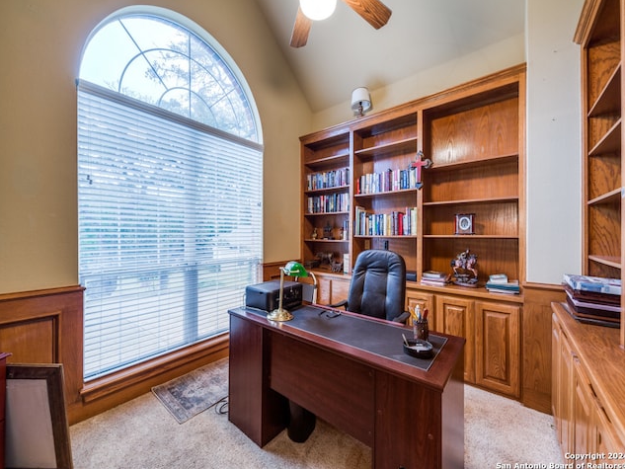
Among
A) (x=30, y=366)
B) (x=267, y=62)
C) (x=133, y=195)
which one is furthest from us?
(x=267, y=62)

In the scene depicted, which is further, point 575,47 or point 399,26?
point 399,26

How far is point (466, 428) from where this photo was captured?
169 centimetres

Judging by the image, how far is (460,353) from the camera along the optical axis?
118cm

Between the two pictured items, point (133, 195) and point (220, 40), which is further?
point (220, 40)

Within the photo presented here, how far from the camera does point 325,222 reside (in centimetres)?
361

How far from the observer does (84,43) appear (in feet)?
5.80

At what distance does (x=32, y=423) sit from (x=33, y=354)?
0.54m

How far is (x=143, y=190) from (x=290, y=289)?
145cm

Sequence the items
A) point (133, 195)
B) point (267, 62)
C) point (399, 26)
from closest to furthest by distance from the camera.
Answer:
point (133, 195) < point (399, 26) < point (267, 62)

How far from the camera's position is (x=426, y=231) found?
2.57 m

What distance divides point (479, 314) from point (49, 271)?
309 cm

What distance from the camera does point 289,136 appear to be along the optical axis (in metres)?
3.39

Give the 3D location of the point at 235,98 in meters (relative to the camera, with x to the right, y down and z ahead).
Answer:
(-0.86, -1.52, 2.85)

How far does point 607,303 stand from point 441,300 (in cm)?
108

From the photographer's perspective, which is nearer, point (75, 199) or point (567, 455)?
point (567, 455)

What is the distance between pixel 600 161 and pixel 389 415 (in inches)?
78.6

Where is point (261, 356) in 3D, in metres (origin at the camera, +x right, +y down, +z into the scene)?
(-0.30, 0.72, 1.52)

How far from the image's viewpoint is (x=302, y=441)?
5.15ft

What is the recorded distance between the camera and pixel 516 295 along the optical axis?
6.50 ft

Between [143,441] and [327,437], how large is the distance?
113 cm

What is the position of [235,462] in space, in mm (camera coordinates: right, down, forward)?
(-430, 1275, 1437)

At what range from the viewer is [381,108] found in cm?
304
